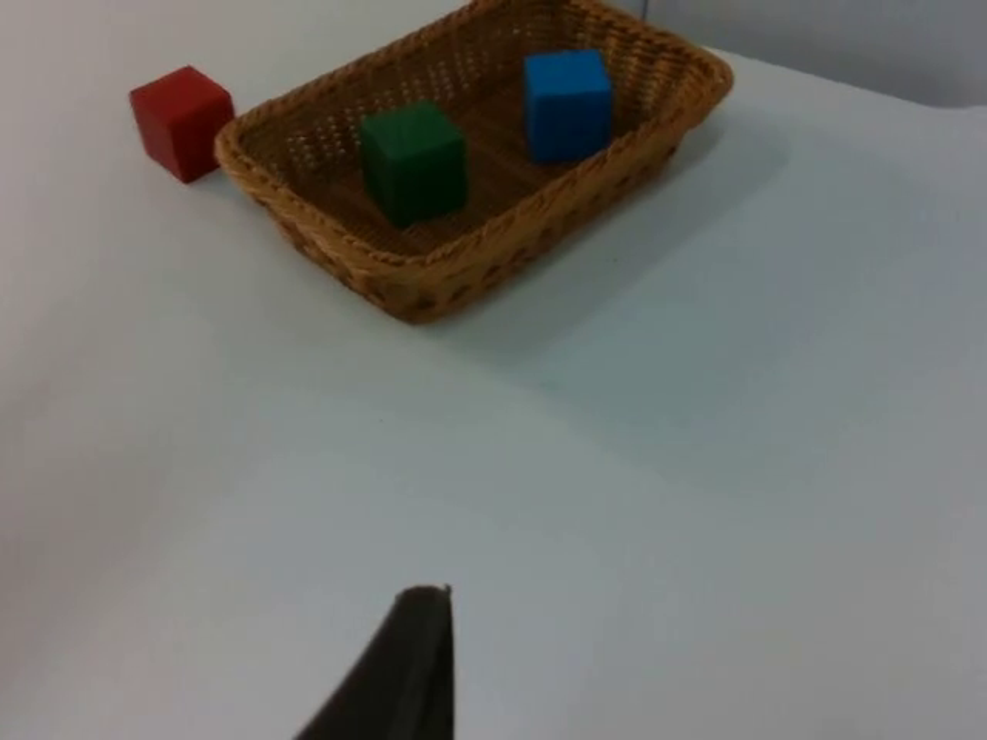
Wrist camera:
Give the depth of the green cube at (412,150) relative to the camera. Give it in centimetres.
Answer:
55.1 centimetres
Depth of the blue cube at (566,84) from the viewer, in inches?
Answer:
23.4 inches
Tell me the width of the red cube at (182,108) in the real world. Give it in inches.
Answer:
2.6 inches
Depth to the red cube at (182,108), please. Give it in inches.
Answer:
24.0 inches
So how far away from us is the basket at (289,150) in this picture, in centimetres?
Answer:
59.3 centimetres
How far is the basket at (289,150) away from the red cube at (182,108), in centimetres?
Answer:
7.9 centimetres
